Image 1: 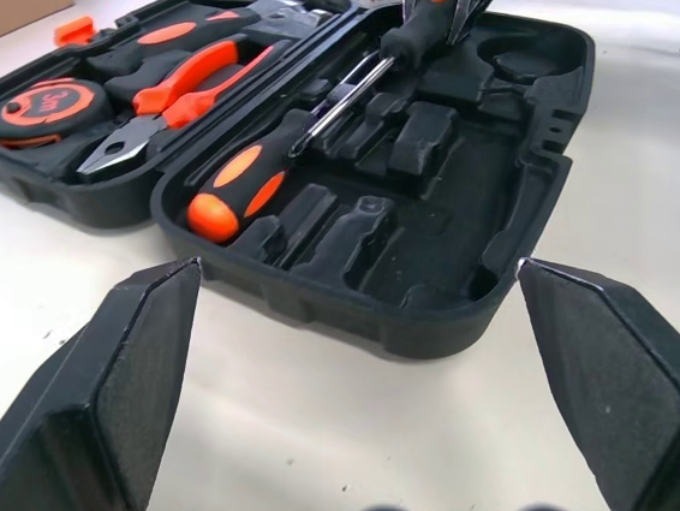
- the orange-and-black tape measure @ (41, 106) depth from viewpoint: 236 mm
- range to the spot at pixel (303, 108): 246 mm
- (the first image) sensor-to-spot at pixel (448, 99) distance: 249 mm
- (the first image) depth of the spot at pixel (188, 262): 97 mm
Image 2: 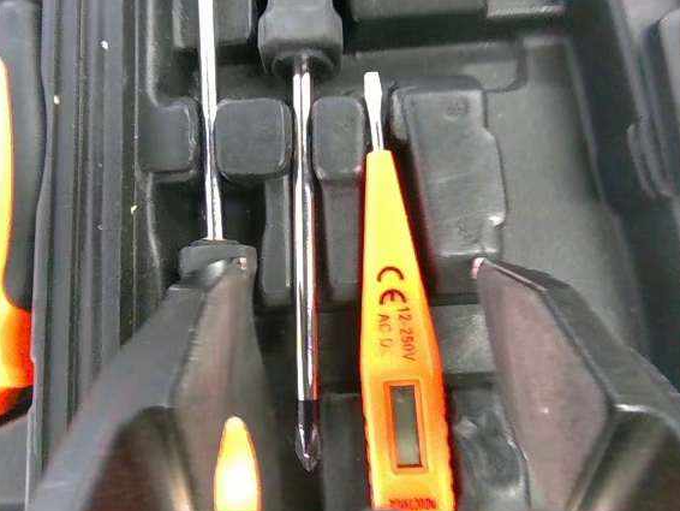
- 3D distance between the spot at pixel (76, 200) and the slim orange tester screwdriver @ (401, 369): 83 mm
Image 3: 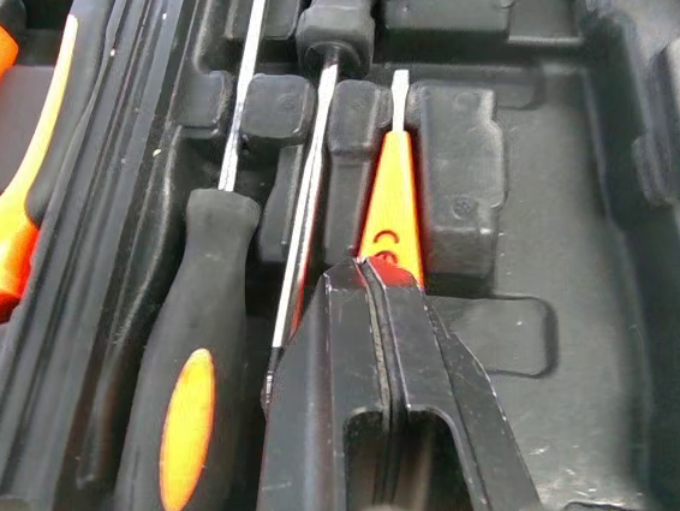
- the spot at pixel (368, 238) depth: 111 mm
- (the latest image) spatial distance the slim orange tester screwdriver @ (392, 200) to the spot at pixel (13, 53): 128 mm
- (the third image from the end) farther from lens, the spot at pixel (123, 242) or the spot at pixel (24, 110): the spot at pixel (24, 110)
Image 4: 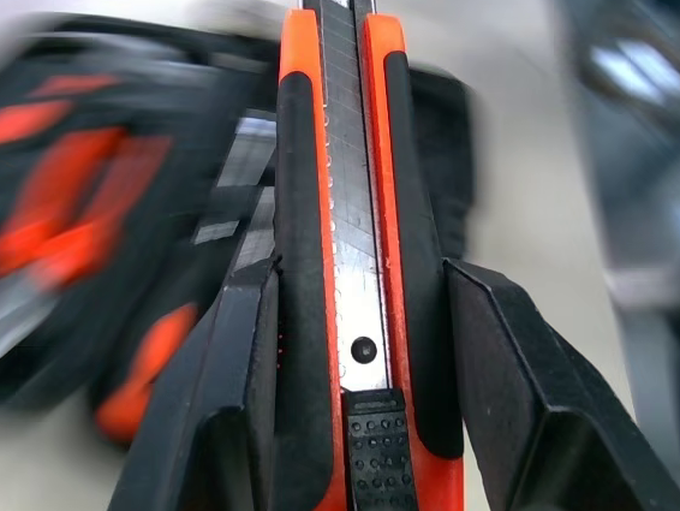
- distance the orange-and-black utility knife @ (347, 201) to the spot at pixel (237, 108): 184 mm
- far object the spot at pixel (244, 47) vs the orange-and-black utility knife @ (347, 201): the spot at pixel (244, 47)
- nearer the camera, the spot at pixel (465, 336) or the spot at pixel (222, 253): the spot at pixel (465, 336)
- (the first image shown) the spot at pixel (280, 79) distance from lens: 242 mm
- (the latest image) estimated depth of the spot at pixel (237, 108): 264 mm
